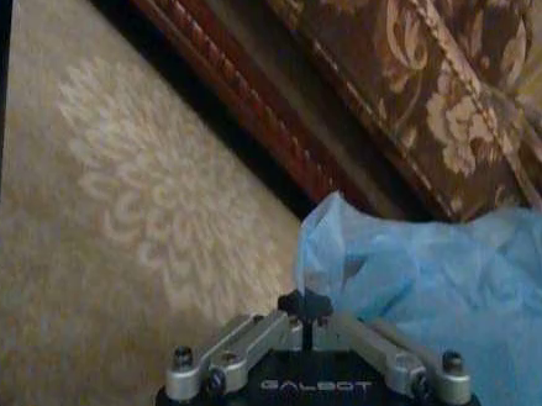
Estimate the real-world distance between point 416,91 and point 357,112.

118 millimeters.

Point 162,79 is how far from the camera?

822 millimeters.

Please determine how far apart point 273,26 and point 162,79 are.

245 millimeters.

the depth at point 357,112?

772 millimeters.

